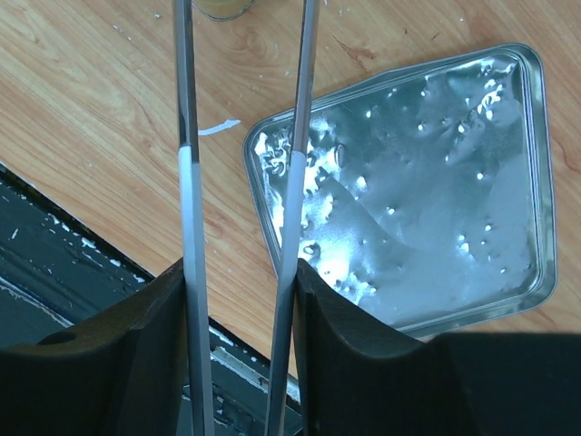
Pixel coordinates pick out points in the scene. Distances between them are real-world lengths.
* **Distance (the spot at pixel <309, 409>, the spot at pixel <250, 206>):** 0.19 metres
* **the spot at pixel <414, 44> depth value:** 0.24 metres
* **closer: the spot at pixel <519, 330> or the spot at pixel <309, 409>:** the spot at pixel <309, 409>
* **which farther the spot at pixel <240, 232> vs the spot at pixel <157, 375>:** the spot at pixel <240, 232>
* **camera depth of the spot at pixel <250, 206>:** 0.27 metres
